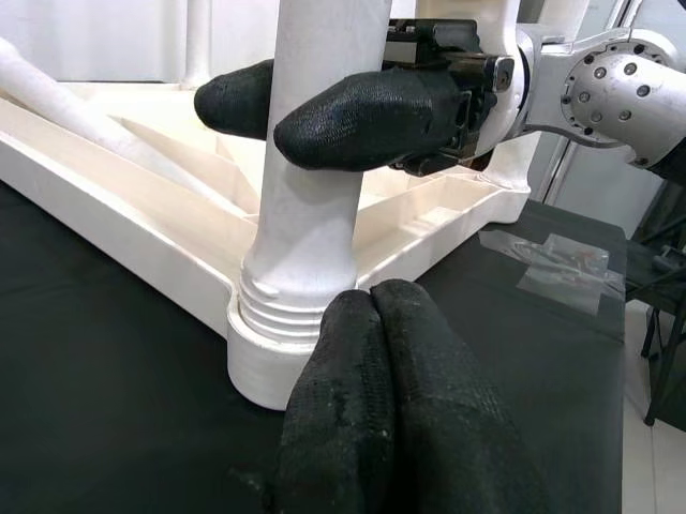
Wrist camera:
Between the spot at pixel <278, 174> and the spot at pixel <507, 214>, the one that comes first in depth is the spot at pixel <278, 174>.
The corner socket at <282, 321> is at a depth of 15.8 cm.
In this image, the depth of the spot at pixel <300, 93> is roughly 13.6 cm.
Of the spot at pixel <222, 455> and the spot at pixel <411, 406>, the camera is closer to the spot at pixel <411, 406>.
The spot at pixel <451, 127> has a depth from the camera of 14.9 cm.
